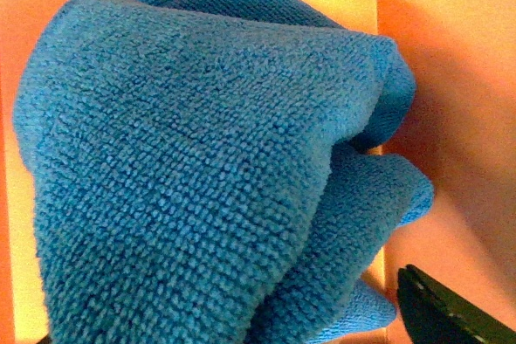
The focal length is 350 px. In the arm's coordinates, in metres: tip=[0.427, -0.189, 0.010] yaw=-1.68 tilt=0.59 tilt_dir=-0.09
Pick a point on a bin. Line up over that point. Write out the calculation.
Bin: pixel (446, 87)
Spot straight below the gripper: (264, 274)
Gap right in the image: about 0.073 m
Gap up in the image: about 0.069 m
Image right, in the arm's axes = (cos(yaw), sin(yaw)) = (cos(-1.68), sin(-1.68)) = (-0.109, -0.994)
Image up, in the arm's axes = (-sin(yaw), cos(yaw)) = (0.994, -0.109)
Move = gap right * image right + gap up * image up = 0.073 * (-0.109, -0.994) + 0.069 * (0.994, -0.109) = (0.061, -0.080) m
New position = tip + move = (0.427, -0.189) + (0.061, -0.080) = (0.488, -0.269) m
Length of the move = sqrt(0.061^2 + (-0.080)^2) = 0.101 m
Lined up before moving (within 0.02 m)? 0.101 >= 0.02, so no
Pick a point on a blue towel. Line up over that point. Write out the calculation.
Blue towel: pixel (193, 175)
Spot straight below the gripper: (264, 274)
Gap right in the image: about -0.017 m
Gap up in the image: about 0.024 m
Image right, in the arm's axes = (cos(yaw), sin(yaw)) = (cos(-1.68), sin(-1.68)) = (-0.109, -0.994)
Image up, in the arm's axes = (-sin(yaw), cos(yaw)) = (0.994, -0.109)
Move = gap right * image right + gap up * image up = -0.017 * (-0.109, -0.994) + 0.024 * (0.994, -0.109) = (0.026, 0.014) m
New position = tip + move = (0.427, -0.189) + (0.026, 0.014) = (0.453, -0.175) m
Length of the move = sqrt(0.026^2 + 0.014^2) = 0.030 m
Lined up before moving (within 0.02 m)? 0.030 >= 0.02, so no
